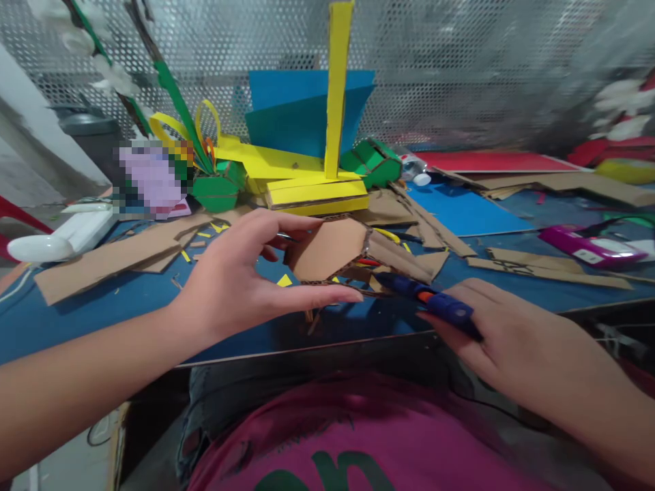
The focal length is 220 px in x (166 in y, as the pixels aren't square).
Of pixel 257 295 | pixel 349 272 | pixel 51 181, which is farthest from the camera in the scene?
pixel 51 181

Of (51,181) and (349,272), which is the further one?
(51,181)

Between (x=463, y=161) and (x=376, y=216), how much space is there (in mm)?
424

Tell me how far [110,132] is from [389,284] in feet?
1.950

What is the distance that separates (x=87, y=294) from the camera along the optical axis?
8.99 inches

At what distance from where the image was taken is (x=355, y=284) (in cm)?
30.3

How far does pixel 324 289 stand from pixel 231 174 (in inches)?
14.16

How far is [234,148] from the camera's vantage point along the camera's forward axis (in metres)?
0.462

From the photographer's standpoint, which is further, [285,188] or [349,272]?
[285,188]

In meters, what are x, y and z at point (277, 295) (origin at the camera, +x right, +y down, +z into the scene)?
(-0.035, 0.046, 0.146)

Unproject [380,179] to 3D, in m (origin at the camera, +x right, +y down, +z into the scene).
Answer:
(0.117, -0.203, 0.540)

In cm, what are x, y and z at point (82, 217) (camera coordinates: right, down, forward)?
(-43.5, -6.8, 31.6)

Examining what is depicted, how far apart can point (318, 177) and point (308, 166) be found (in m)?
0.146

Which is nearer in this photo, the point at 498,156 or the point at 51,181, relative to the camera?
the point at 498,156

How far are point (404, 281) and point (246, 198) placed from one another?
0.389m

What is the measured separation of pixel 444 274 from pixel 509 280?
0.082 meters

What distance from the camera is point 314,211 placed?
0.381 meters

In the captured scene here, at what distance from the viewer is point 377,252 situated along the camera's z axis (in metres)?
0.155

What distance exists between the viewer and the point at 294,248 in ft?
0.610

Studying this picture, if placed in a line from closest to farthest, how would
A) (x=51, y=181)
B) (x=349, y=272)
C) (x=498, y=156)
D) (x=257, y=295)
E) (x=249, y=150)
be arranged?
(x=257, y=295) → (x=349, y=272) → (x=249, y=150) → (x=498, y=156) → (x=51, y=181)

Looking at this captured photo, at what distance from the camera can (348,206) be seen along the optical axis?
398 millimetres

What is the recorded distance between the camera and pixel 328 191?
381 mm

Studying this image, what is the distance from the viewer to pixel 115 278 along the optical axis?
0.253 meters
